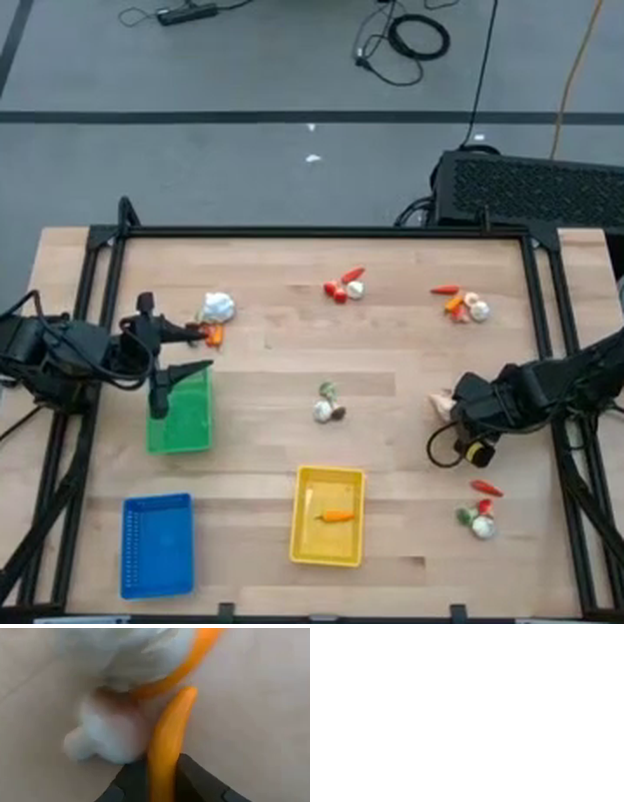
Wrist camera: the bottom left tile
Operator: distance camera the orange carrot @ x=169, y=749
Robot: Around 10 cm.
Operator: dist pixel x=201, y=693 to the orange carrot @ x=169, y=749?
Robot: Around 3 cm.
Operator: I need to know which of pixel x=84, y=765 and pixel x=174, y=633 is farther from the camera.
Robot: Pixel x=84, y=765.
